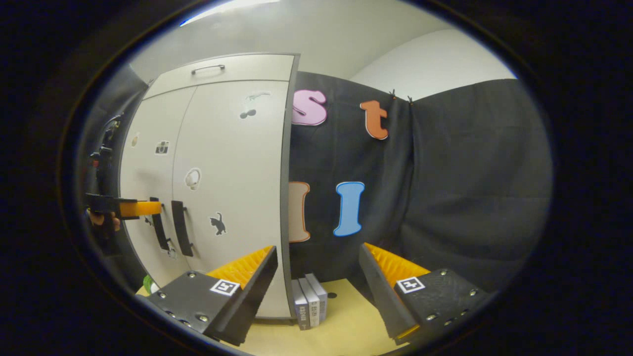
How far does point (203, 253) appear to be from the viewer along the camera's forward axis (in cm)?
25.4

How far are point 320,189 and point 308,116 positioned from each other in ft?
1.232

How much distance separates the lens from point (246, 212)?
0.293 m

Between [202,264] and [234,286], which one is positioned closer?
[234,286]

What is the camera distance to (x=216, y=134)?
0.886 ft

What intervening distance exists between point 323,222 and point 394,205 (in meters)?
0.408

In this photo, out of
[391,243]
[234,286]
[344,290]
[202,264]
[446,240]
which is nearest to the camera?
[234,286]

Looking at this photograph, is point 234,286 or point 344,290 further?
point 344,290

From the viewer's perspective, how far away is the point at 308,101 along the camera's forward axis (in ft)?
2.138

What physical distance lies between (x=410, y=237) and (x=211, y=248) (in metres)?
0.936

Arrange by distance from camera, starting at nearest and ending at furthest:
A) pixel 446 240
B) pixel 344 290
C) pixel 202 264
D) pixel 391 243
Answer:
pixel 202 264
pixel 446 240
pixel 344 290
pixel 391 243

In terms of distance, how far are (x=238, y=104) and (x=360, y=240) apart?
2.767ft

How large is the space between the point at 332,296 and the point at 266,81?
1052 millimetres

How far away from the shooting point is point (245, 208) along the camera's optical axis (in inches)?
11.51

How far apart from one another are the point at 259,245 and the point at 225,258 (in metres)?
0.093

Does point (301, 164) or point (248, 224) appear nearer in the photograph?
point (248, 224)

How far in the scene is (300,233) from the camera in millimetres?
689

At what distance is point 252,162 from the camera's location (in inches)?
11.70

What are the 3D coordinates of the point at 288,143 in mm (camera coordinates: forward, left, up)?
(320, 61, 91)

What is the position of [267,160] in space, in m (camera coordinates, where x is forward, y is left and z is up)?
(0.307, 0.101, 0.048)

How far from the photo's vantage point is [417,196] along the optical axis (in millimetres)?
756

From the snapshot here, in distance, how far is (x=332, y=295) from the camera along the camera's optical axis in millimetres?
646

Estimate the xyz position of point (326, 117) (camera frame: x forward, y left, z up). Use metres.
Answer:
(0.682, -0.042, 0.340)
